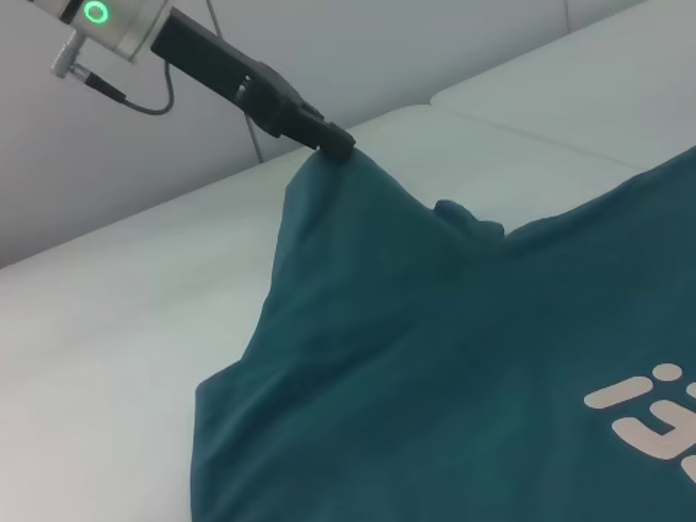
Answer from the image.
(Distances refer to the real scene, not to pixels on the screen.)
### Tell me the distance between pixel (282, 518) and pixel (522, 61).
approx 26.0 in

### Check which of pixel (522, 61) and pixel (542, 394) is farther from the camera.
The farther one is pixel (522, 61).

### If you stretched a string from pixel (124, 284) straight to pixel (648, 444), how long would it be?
About 17.7 in.

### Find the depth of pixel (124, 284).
That's 27.9 in.

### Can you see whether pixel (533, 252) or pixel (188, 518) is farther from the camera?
The farther one is pixel (533, 252).

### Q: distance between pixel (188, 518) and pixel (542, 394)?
About 7.3 in, straight-line.

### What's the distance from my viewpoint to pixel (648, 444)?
It's 15.3 in away.

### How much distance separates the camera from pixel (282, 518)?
About 16.3 in from the camera.

